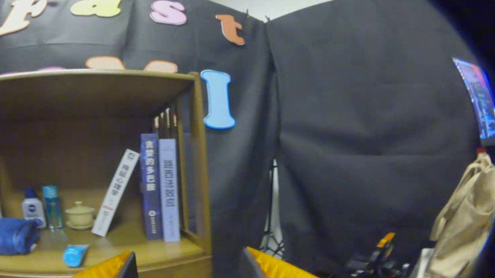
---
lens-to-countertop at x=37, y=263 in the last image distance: 18.2 cm
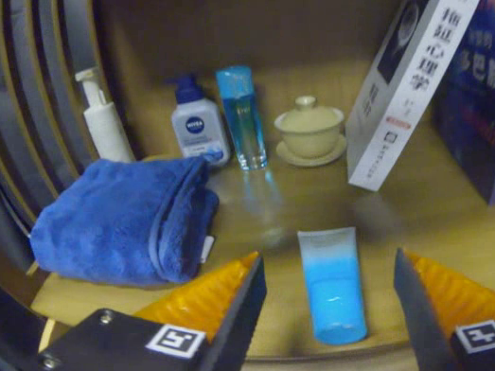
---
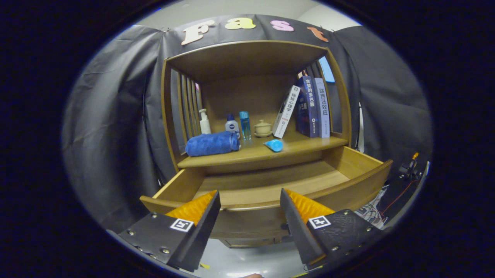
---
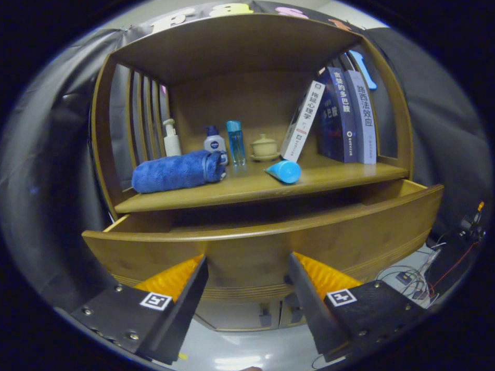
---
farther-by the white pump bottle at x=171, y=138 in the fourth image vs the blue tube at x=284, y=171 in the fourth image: 21.2 cm
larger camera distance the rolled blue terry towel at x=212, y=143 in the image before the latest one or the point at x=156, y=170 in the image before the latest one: the point at x=156, y=170 in the image before the latest one
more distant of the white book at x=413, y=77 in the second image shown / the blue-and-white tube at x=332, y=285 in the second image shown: the white book
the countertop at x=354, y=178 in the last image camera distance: 21.7 cm
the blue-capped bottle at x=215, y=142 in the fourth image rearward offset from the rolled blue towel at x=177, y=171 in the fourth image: 20.5 cm
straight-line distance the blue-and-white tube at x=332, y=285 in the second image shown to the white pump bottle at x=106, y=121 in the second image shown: 33.4 cm
